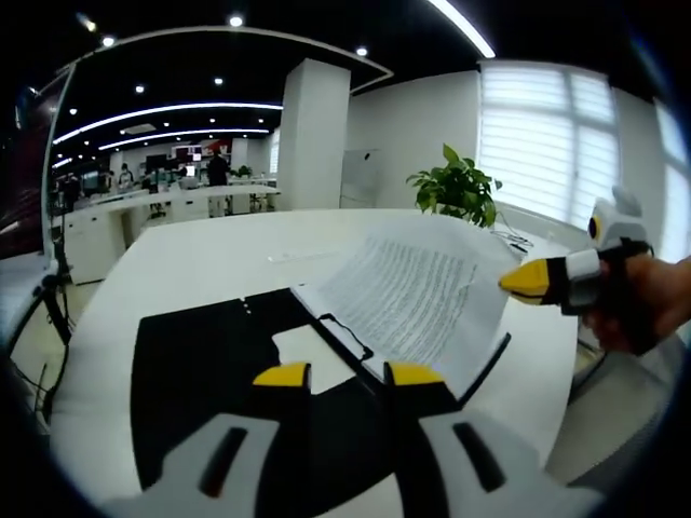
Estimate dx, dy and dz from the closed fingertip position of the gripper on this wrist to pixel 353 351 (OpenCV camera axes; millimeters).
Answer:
(4, 49, 131)

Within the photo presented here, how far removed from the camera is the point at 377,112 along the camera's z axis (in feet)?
10.421

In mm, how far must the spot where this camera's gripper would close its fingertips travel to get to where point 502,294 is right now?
154

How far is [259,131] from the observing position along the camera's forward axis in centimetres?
580.1

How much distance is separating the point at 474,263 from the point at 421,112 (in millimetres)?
3200

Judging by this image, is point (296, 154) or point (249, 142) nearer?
point (296, 154)

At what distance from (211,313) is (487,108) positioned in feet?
9.729

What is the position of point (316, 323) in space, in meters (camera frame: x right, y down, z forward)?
(-0.041, 0.087, 0.296)

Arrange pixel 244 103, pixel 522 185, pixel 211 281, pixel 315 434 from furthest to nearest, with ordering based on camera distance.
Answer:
1. pixel 244 103
2. pixel 522 185
3. pixel 211 281
4. pixel 315 434

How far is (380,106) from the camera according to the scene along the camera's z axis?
3096 millimetres

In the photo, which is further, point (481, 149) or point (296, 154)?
point (296, 154)

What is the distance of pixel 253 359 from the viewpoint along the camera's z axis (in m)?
0.222

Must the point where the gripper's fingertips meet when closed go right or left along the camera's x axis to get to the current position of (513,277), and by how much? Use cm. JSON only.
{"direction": "right", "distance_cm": 14.1}

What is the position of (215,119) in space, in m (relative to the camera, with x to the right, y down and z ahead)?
(-3.770, -3.978, 4.775)

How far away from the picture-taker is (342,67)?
7.792ft

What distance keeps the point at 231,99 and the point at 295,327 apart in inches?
212.43

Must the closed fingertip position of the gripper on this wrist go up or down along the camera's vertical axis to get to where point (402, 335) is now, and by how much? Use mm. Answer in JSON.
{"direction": "down", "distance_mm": 33}

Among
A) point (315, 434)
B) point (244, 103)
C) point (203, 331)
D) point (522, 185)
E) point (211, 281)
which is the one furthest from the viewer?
point (244, 103)

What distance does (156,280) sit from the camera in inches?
13.52

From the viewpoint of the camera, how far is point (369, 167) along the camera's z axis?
3.266 metres

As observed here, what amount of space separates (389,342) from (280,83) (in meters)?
4.907

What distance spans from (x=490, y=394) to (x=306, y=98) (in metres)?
3.099

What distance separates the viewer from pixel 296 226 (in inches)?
31.96

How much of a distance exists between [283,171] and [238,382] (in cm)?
302.8

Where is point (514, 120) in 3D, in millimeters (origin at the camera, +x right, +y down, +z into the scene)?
(1790, -1480, 1591)

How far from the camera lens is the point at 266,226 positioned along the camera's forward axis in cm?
78.6

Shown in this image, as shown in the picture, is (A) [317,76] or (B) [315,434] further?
(A) [317,76]
